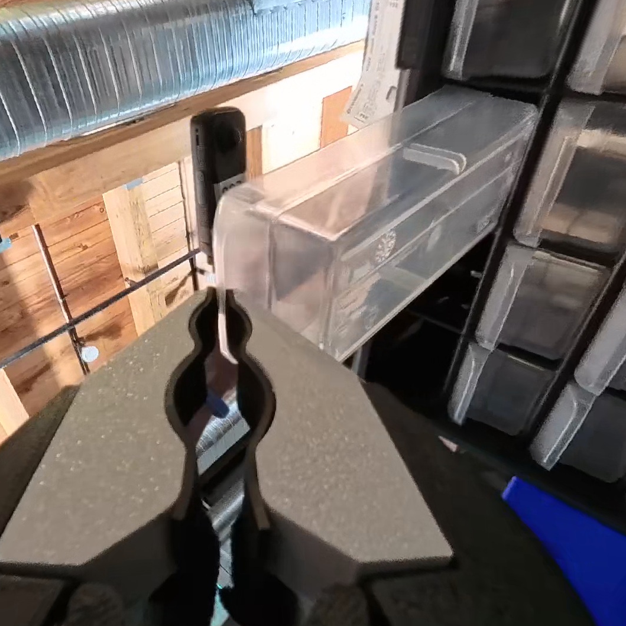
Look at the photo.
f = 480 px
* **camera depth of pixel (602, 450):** 0.9 feet
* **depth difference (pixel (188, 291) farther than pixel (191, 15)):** 6.2 feet
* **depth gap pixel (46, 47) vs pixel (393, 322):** 4.4 feet
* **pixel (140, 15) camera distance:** 6.3 feet
